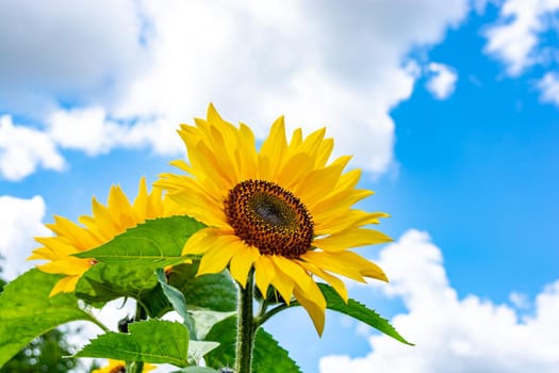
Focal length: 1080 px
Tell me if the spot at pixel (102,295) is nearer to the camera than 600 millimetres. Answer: no
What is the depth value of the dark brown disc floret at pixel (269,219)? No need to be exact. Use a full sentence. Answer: The dark brown disc floret at pixel (269,219) lies at roughly 795 millimetres from the camera.
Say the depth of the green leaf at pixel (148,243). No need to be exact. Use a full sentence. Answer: From where the picture was taken, the green leaf at pixel (148,243) is about 707 millimetres away.
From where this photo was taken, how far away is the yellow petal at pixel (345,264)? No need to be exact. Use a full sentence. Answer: The image puts the yellow petal at pixel (345,264) at a depth of 730 millimetres.
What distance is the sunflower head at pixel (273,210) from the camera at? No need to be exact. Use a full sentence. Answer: The depth at the sunflower head at pixel (273,210) is 805 millimetres.
